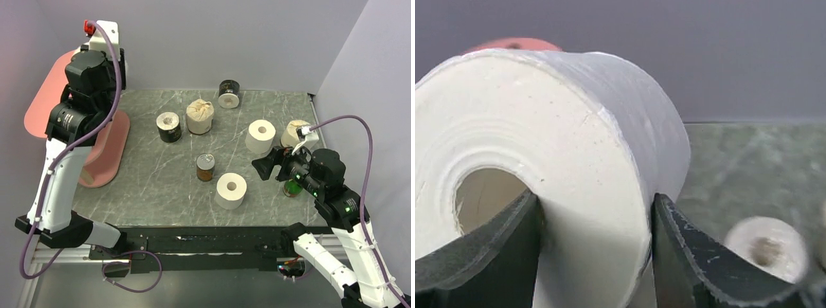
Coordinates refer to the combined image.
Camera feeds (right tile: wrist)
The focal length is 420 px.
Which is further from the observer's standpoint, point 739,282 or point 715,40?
point 715,40

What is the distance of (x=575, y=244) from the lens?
13.7cm

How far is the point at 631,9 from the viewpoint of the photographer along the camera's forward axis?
0.607 meters

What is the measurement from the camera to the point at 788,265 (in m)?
0.515

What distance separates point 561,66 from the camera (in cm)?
13.5

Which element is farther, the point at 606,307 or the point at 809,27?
the point at 809,27

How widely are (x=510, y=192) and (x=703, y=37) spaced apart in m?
0.539

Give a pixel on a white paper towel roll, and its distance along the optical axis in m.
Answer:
(554, 159), 0.133 m

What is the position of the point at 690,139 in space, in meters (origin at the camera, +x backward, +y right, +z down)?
(-0.780, 0.132, -0.028)

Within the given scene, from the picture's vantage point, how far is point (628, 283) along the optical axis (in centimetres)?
13.5

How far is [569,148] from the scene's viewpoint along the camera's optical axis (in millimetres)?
131

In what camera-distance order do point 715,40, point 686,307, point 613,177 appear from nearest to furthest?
point 686,307 → point 613,177 → point 715,40

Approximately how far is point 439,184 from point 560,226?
4.8cm

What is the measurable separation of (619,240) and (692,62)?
0.585 meters

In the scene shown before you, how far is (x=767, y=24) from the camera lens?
597mm

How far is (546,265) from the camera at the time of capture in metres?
0.141

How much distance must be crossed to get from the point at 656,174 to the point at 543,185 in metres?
0.041

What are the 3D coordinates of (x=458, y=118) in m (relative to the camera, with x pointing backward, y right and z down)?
(-0.138, -0.054, -0.012)
